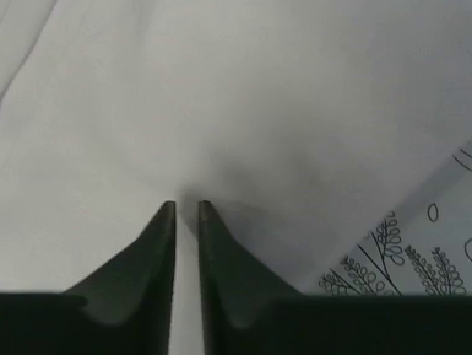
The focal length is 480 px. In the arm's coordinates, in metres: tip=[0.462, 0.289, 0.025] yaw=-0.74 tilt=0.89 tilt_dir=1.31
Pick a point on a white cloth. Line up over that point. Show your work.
White cloth: pixel (276, 48)
Where the gripper would land: (195, 207)
Gap right in the picture ≈ 0.026 m
Gap up in the picture ≈ 0.048 m
Picture right, in the arm's axes = (cos(yaw), sin(yaw)) = (cos(-0.74), sin(-0.74)) = (0.738, -0.674)
Picture up, in the arm's axes = (-sin(yaw), cos(yaw)) = (0.674, 0.738)
Move = gap right × picture right + gap up × picture up = 0.026 × (0.738, -0.674) + 0.048 × (0.674, 0.738) = (0.052, 0.018) m
Target = tip + move = (0.462, 0.289) + (0.052, 0.018) = (0.514, 0.307) m
Distance to move = √(0.052² + 0.018²) = 0.055 m
Lined up before moving (within 0.02 m)? 0.055 ≥ 0.02, so no
